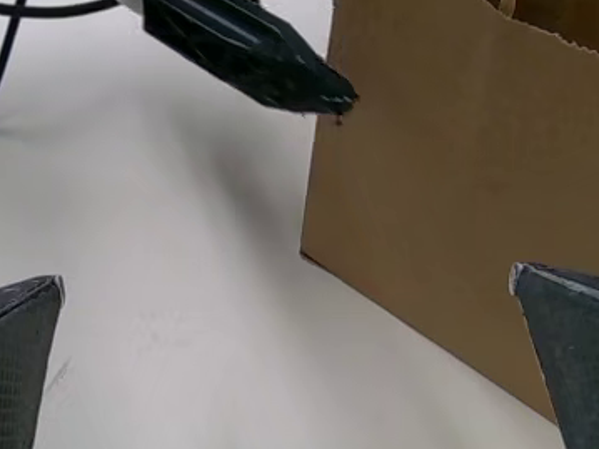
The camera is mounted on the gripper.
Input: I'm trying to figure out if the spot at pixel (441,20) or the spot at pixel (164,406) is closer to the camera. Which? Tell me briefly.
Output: The spot at pixel (441,20).
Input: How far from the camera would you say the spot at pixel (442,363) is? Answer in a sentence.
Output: Its depth is about 270 mm.
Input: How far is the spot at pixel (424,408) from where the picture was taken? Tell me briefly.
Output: Looks like 258 mm.
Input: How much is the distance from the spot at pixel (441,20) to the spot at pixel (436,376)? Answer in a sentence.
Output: They're about 141 mm apart.
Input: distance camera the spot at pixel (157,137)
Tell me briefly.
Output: 347 mm from the camera.
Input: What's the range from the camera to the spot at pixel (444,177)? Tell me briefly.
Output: Close to 219 mm.
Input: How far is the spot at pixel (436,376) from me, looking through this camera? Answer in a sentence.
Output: It's 266 mm away.
